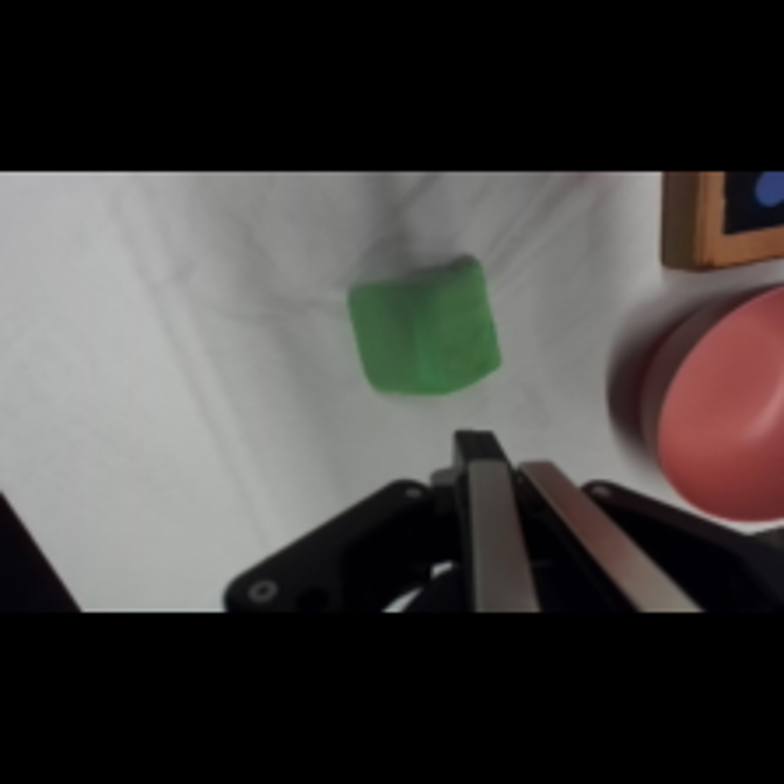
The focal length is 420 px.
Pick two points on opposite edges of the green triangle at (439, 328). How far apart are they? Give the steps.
Actual size ≈ 9.9 cm
Endpoints: (358, 349), (490, 316)
Size in pixels = sqrt((490 - 358)^2 + (349 - 316)^2) = 136 px
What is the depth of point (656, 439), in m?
0.296
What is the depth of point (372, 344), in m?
0.304
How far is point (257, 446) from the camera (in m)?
0.348
